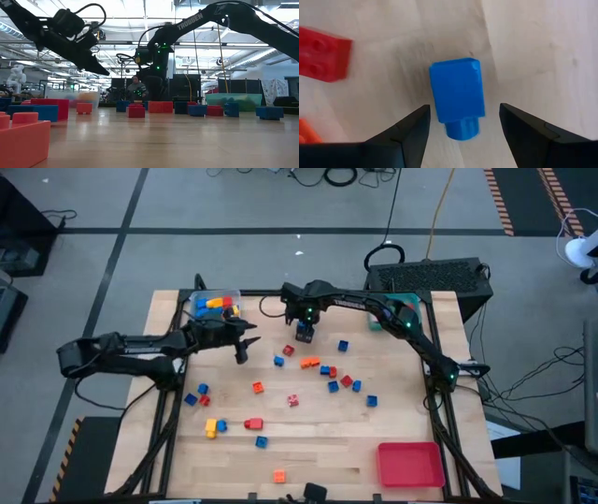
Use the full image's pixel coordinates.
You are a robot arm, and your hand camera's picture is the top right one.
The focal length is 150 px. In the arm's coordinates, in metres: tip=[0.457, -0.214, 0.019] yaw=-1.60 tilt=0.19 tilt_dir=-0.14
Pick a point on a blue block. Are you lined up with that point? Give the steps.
Blue block: at (457, 97)
Where the gripper would land: (463, 110)
Error right in the image ≈ -0.006 m
Error up in the image ≈ 0.014 m
Image right, in the arm's axes = (cos(yaw), sin(yaw)) = (cos(-1.60), sin(-1.60)) = (-0.029, -1.000)
Image up, in the arm's axes = (-sin(yaw), cos(yaw)) = (1.000, -0.029)
Move = error right · image right + error up · image up = -0.006 · (-0.029, -1.000) + 0.014 · (1.000, -0.029) = (0.014, 0.006) m
New position = tip + move = (0.457, -0.214) + (0.014, 0.006) = (0.471, -0.208) m
Distance to move = √(0.014² + 0.006²) = 0.015 m
Lined up (within 0.02 m)? 0.015 < 0.02, so yes
